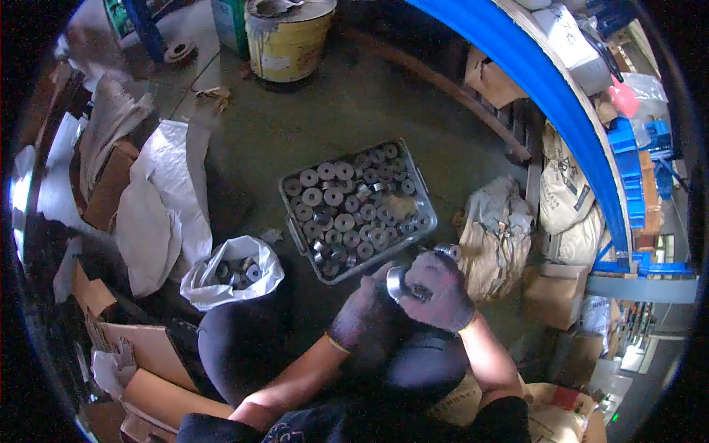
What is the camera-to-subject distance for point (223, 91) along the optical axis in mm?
604

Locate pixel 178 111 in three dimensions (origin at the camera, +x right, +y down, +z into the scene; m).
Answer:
(-0.650, -0.381, 0.553)

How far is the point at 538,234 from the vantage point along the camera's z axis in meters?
0.998

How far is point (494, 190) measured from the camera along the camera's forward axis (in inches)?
32.22

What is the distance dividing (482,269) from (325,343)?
68.0 cm

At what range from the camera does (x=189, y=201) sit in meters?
0.494

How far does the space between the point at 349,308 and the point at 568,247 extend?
1390mm

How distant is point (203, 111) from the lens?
58.1cm

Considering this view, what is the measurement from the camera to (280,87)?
633 mm

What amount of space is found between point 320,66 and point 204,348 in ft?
2.720

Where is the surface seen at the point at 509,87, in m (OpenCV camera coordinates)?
(0.553, -0.480, 0.601)

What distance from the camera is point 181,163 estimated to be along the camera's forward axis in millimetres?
527

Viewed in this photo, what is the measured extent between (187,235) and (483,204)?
39.19 inches

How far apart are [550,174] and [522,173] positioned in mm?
157

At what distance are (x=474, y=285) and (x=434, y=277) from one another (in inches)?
23.66

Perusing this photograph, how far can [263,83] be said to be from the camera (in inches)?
24.63

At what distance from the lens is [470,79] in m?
0.652

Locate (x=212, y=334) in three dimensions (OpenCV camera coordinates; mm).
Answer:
(-215, 172, 249)
